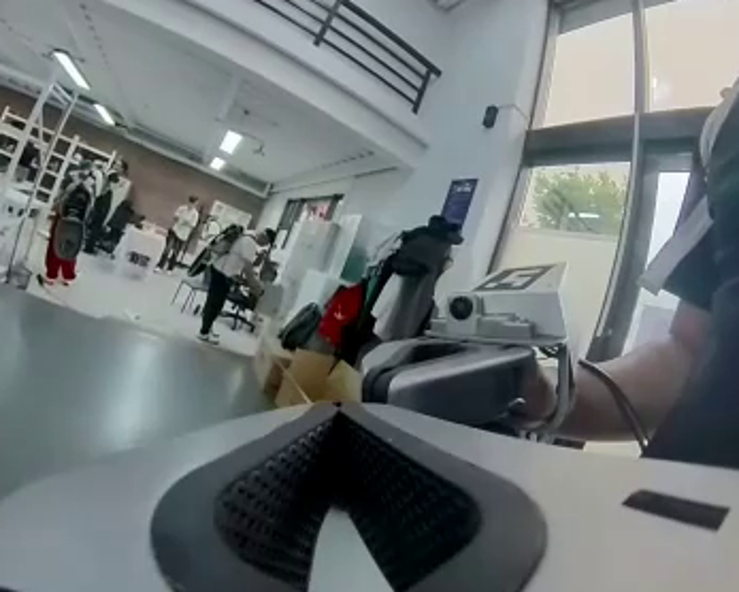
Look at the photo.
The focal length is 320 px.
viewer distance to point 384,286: 2.37 m
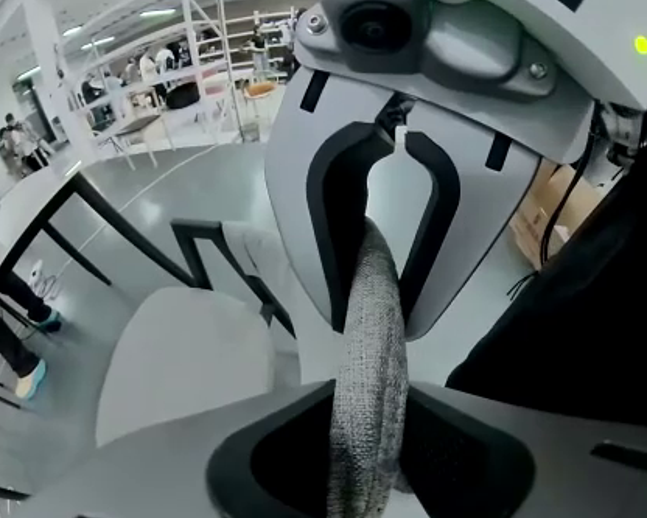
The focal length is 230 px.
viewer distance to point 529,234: 1.01 m
